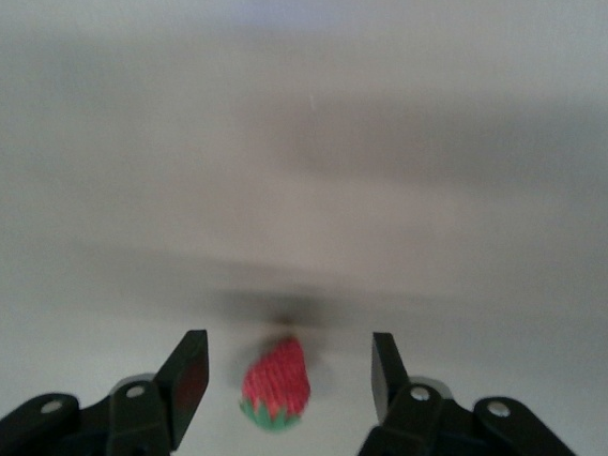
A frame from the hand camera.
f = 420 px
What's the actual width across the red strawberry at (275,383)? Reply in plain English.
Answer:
For the red strawberry at (275,383), the width is 3.3 cm.
